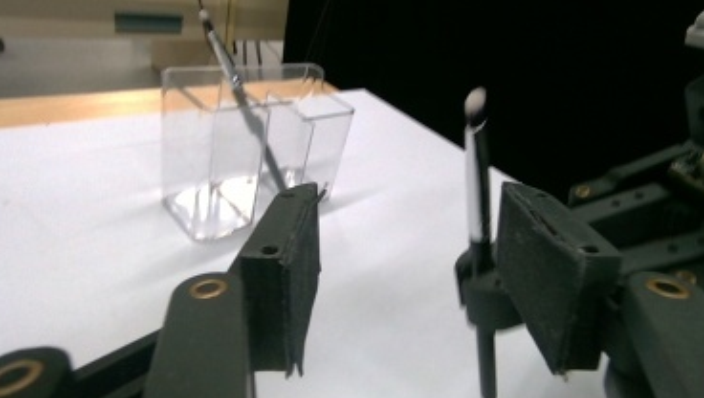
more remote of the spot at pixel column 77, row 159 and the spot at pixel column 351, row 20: The spot at pixel column 351, row 20.
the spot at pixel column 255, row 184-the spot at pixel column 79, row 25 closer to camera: The spot at pixel column 255, row 184.
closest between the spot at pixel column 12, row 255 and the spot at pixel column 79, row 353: The spot at pixel column 79, row 353.
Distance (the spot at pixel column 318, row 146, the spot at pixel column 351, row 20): 112 centimeters.
